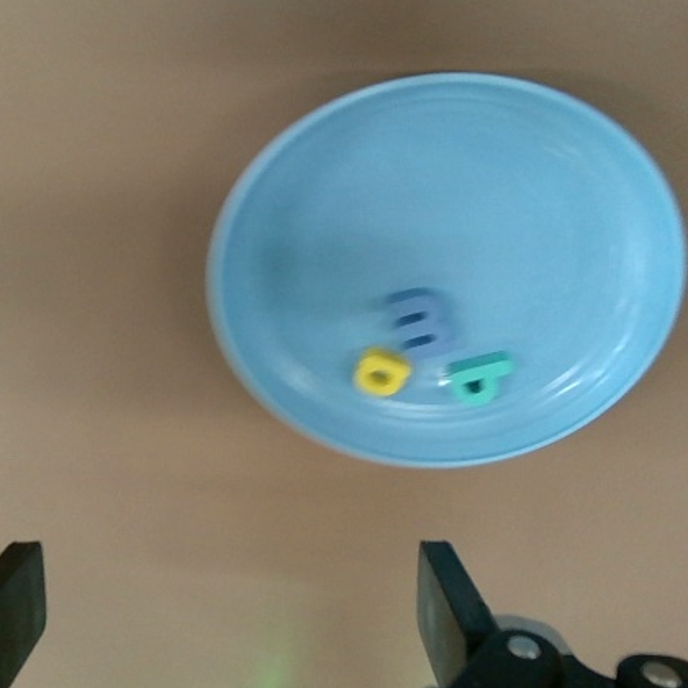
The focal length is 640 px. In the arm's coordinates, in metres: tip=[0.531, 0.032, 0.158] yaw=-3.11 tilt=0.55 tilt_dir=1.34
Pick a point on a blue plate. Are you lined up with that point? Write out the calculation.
Blue plate: pixel (488, 194)
Spot straight below the gripper: (301, 253)
Offset right in the image ≈ 0.078 m
Offset up in the image ≈ 0.032 m
Image right, in the arm's axes = (cos(yaw), sin(yaw)) = (cos(-3.11), sin(-3.11)) = (-1.000, -0.032)
Image up, in the arm's axes = (-sin(yaw), cos(yaw)) = (0.032, -1.000)
Move = offset right × image right + offset up × image up = 0.078 × (-1.000, -0.032) + 0.032 × (0.032, -1.000) = (-0.077, -0.034) m
Target = tip + move = (0.531, 0.032) + (-0.077, -0.034) = (0.454, -0.002) m
Distance to move = √((-0.077)² + (-0.034)²) = 0.084 m
Lined up (within 0.02 m)? 0.084 ≥ 0.02, so no
